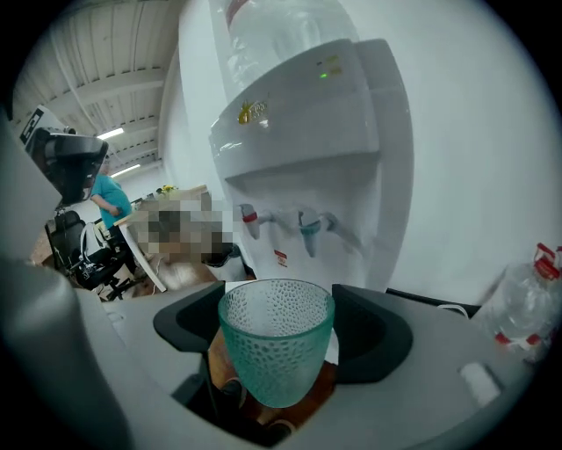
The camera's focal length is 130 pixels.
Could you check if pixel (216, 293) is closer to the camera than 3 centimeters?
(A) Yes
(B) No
B
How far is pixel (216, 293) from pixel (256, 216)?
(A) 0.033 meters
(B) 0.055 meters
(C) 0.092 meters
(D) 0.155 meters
D
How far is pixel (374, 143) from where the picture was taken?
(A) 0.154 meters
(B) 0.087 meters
B
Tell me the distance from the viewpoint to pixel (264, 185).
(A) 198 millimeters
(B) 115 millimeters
A
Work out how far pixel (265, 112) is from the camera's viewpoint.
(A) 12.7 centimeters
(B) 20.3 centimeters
A
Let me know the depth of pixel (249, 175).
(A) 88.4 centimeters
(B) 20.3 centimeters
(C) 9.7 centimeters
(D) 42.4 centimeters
B
